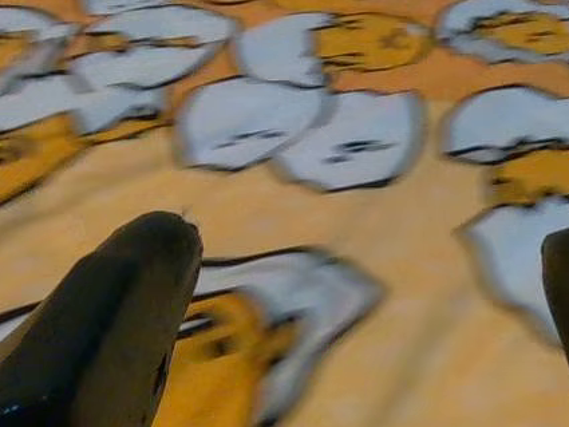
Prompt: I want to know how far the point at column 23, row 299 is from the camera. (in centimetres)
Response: 25.6cm

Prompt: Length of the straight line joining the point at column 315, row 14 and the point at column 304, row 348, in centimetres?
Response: 41.0cm

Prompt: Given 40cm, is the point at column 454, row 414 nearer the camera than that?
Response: yes

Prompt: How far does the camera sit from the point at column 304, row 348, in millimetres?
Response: 226mm

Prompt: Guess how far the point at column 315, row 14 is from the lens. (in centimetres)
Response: 54.4cm

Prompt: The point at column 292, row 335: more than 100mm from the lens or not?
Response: yes

